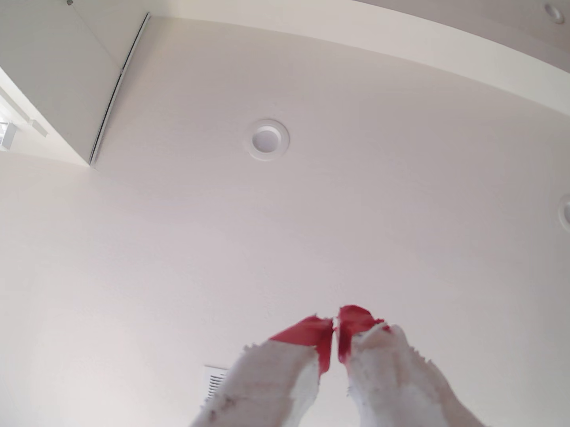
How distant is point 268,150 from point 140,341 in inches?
14.26

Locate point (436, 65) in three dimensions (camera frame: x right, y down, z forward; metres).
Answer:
(0.269, -0.266, 0.800)

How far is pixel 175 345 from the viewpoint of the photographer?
70.6 cm

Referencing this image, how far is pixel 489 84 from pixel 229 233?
1.761ft

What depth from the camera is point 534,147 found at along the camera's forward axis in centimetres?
78.6

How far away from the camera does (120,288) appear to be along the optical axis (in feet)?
2.36

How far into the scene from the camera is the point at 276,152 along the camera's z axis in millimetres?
765

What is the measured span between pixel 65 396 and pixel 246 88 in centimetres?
60.3

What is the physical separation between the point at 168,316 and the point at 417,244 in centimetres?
40.2

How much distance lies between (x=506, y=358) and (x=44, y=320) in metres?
0.78

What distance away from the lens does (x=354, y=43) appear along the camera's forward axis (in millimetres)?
801

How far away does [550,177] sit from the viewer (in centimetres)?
77.7

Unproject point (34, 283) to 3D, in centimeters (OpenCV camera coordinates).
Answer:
(-42.3, 11.5, 71.5)

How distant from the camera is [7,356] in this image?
27.15 inches

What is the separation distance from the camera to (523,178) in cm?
77.3

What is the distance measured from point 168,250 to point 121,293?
103mm

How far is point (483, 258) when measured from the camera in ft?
2.44

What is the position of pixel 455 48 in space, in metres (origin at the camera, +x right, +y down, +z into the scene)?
(0.290, -0.286, 0.748)
